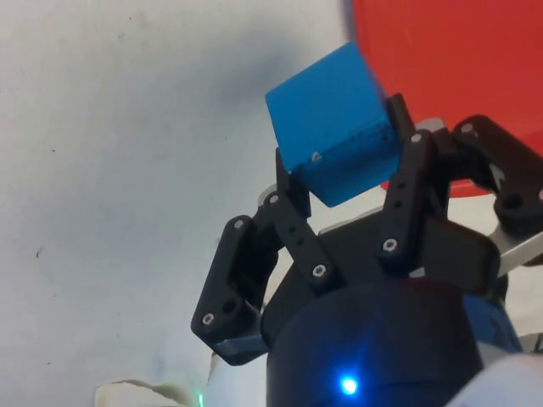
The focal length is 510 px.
Operator: Depth to point <281, 13>, please. In mm, please. Just the number.
Robot: 314
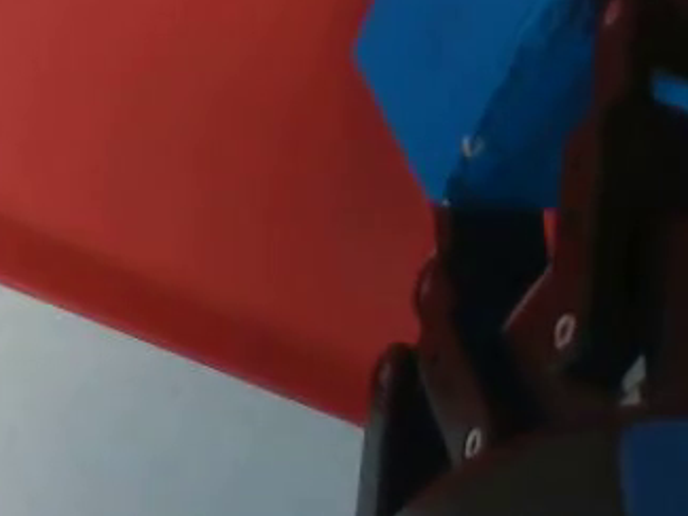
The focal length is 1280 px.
Operator: Depth to the block seen at <477, 51>, please. In mm, please. Just the number.
Robot: 230
